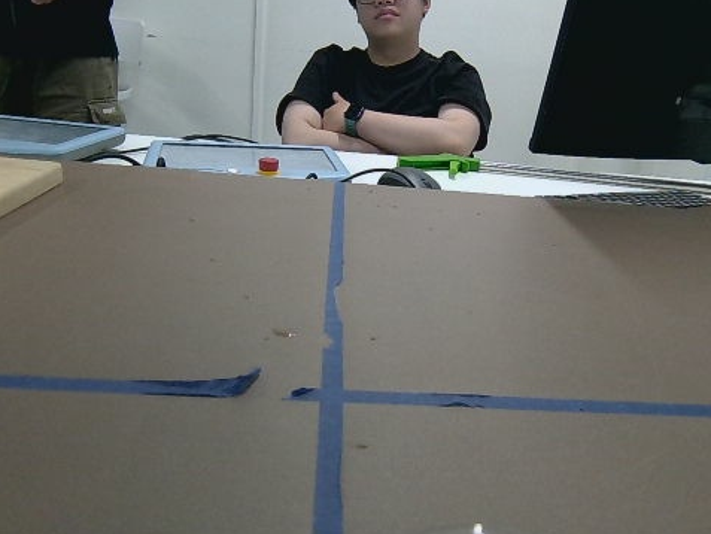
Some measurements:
Seen from the camera, the point at x=216, y=49 lies at a depth of 2.44 meters.
Seen from the camera, the point at x=145, y=273 lies at a depth of 0.42 meters.
Depth comparison of the point at x=362, y=446 and the point at x=562, y=114: the farther is the point at x=562, y=114.
The estimated depth of the point at x=634, y=81 from the camera is 0.73 meters.
The estimated distance from the point at x=282, y=369 to the point at x=216, y=49 is 2.30 meters.
In camera coordinates, the point at x=49, y=361 has a depth of 0.32 meters.
